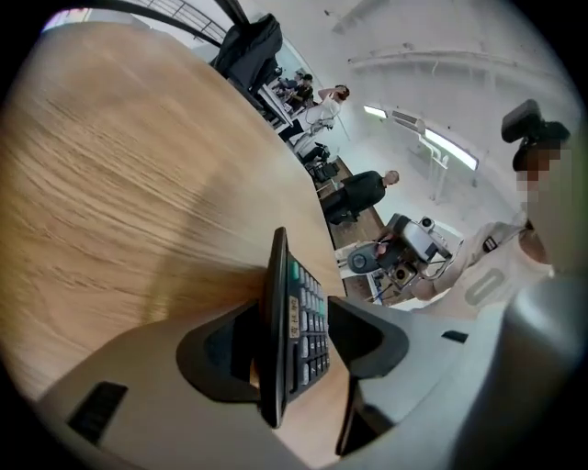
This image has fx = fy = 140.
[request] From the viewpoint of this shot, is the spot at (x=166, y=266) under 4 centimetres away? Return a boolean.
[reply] False
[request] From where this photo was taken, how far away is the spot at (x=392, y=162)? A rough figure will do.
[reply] 360 centimetres
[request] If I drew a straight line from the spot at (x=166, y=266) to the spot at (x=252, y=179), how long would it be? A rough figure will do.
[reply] 15 centimetres
